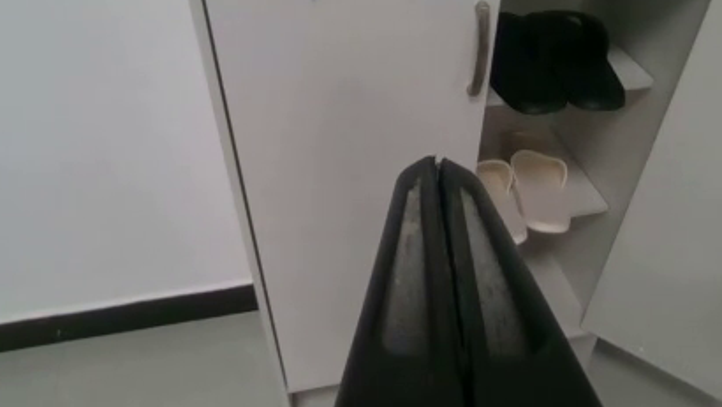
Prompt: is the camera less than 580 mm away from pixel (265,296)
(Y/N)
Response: N

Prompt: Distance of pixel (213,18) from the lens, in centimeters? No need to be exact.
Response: 51

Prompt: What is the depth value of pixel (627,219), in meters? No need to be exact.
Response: 0.84

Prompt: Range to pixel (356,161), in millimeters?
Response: 655

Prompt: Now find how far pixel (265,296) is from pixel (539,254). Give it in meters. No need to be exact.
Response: 0.62

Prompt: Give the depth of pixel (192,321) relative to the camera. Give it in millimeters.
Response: 1251

